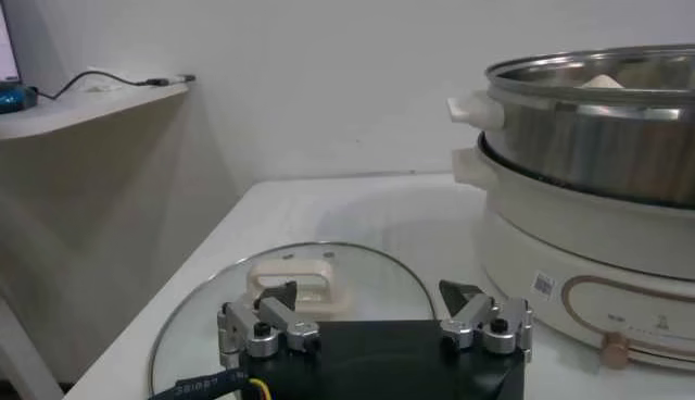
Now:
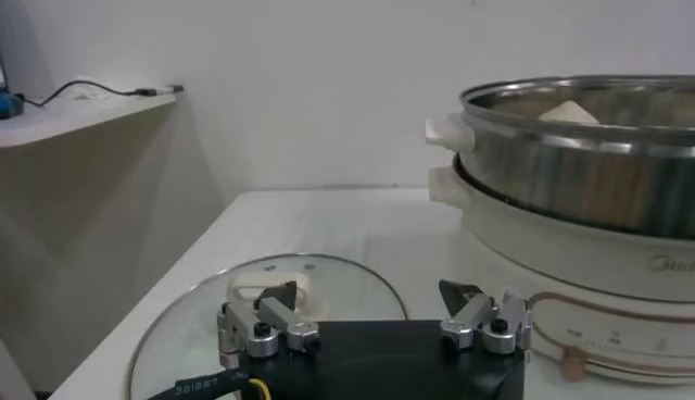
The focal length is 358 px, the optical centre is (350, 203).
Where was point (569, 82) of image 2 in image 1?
[604, 55]
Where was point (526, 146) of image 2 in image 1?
[561, 117]
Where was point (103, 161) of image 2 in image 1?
[118, 153]
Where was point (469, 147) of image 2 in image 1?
[498, 123]
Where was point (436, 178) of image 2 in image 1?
[459, 159]
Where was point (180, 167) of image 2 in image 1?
[194, 158]
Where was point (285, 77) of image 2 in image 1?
[297, 62]
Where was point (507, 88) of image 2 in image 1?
[536, 64]
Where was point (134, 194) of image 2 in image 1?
[149, 186]
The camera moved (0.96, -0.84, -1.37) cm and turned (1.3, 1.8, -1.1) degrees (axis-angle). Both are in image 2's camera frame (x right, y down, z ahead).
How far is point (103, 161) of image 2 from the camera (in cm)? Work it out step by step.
Match in image 1: (118, 153)
Lens distortion: small
Corrected for the turn = (118, 153) rotated by (-1.3, -1.8, 1.1) degrees = (103, 156)
Shift in y = 156 - 161 = -5 px, too small to triangulate
Estimated depth: about 75.2 cm
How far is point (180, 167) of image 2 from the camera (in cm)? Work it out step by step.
Match in image 1: (194, 158)
Lens distortion: small
Corrected for the turn = (194, 158) rotated by (-1.3, -1.8, 1.1) degrees = (182, 163)
Shift in y = 163 - 167 = -4 px, too small to triangulate
Estimated depth: about 74.8 cm
